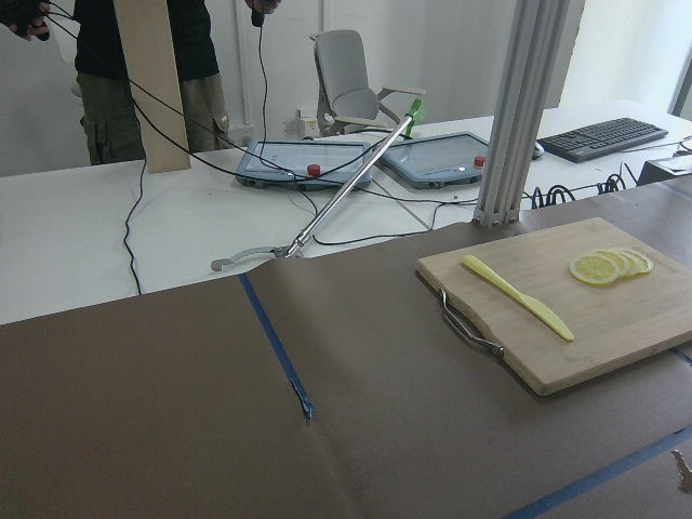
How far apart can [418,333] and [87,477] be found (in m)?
0.34

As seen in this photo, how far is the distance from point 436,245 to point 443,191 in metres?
0.42

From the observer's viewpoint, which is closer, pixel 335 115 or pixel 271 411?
pixel 271 411

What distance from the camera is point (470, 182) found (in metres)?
1.14

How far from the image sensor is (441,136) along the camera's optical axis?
130.6 cm

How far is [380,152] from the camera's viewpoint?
3.653 feet

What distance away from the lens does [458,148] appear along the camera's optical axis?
1.24 m

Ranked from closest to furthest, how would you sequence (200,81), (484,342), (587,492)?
(587,492)
(484,342)
(200,81)

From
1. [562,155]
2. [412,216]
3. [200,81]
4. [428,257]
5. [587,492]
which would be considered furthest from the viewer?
[200,81]

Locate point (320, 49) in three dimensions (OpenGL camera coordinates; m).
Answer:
(-0.097, 0.800, -1.886)

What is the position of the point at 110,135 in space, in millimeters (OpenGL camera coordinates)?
(-652, 351, -1392)

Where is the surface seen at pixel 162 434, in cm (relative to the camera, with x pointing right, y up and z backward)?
(-16.0, -15.0, -43.9)

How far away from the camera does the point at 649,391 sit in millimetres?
499

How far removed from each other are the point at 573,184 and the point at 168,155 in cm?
92.0

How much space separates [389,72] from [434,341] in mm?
2430

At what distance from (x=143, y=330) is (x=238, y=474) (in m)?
0.22

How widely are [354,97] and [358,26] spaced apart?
23.37 inches

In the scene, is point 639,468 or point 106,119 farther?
point 106,119

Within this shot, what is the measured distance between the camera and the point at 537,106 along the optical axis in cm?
66.6

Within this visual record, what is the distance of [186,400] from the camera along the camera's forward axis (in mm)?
470

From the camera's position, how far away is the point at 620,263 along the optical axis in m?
0.64

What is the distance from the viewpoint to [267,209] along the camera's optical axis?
39.56 inches

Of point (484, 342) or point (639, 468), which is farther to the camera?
point (484, 342)
